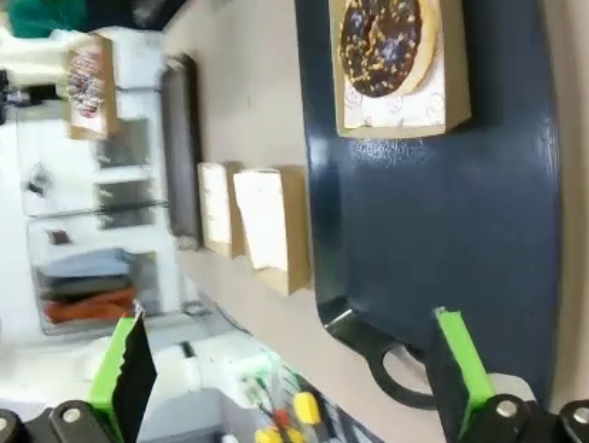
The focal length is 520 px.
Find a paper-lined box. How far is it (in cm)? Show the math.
Pixel: (271, 194)
Opposite edges: (269, 168), (277, 289)
Apparent span = sqrt((277 - 269)^2 + (289 - 168)^2) = 121 px
True span ≈ 14.9 cm
Distance from the camera = focal length * true span / apparent span = 520 * 14.9 / 121 = 64.0 cm
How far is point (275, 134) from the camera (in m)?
0.629
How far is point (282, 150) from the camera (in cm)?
61.6
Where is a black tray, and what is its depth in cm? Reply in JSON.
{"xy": [444, 220], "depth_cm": 35.7}
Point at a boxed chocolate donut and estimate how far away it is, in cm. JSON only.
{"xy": [400, 70], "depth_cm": 33.6}
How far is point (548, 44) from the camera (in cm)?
25.6
